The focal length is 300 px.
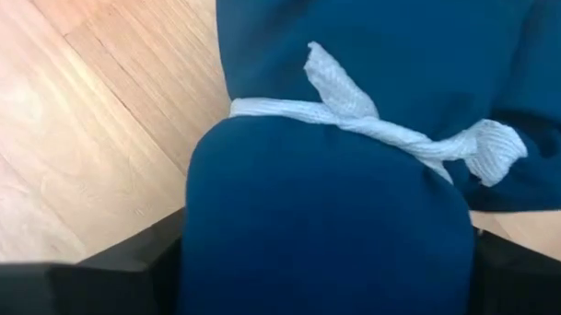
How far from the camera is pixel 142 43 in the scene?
0.115m

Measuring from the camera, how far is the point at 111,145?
0.115m

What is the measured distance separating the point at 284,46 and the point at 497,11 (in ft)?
0.160

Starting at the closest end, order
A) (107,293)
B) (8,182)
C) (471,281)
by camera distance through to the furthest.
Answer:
(107,293)
(471,281)
(8,182)

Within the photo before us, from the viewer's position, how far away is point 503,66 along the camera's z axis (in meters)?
0.068

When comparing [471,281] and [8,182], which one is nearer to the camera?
[471,281]

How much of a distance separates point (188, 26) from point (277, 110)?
74 mm

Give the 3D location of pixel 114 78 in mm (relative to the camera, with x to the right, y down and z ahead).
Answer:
(-64, -31, 114)

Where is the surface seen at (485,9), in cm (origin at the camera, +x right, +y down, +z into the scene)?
(4.6, -3.3, 6.6)

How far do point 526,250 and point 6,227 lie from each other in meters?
0.163

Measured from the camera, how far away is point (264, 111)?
6.8cm

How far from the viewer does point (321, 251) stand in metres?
0.061

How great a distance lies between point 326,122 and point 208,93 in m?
0.068

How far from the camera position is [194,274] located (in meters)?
0.064

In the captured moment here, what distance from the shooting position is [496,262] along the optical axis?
6.1 cm

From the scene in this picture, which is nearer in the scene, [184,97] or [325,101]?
[325,101]

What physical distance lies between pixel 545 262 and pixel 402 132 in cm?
3.8

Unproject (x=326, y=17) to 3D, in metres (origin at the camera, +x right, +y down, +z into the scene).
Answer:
(0.010, -0.031, 0.065)

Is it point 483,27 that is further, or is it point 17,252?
point 17,252

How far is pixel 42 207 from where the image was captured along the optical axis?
112 mm

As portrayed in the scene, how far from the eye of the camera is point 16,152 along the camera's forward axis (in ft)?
0.363

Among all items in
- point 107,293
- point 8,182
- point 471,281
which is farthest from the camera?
point 8,182

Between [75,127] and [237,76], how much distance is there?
0.079 metres
